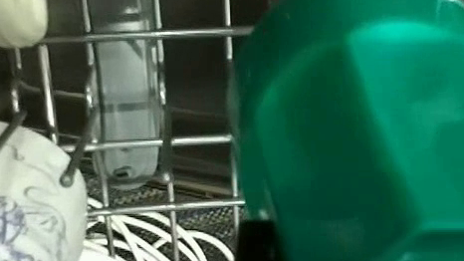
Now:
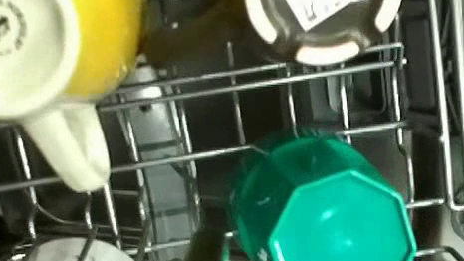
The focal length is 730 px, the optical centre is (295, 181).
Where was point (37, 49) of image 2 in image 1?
out of view
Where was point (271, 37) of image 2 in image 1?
out of view
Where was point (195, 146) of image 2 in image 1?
[166, 23]
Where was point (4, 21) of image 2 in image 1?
out of view
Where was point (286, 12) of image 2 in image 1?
out of view
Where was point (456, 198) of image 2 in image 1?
out of view
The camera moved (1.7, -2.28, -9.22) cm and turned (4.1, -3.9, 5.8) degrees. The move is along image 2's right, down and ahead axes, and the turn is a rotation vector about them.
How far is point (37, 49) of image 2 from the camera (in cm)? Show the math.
Same point in image 1: out of view, so can't triangulate
Estimated depth ≈ 27.2 cm
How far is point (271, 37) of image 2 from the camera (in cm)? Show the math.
Same point in image 1: out of view, so can't triangulate
Estimated depth ≈ 29.1 cm
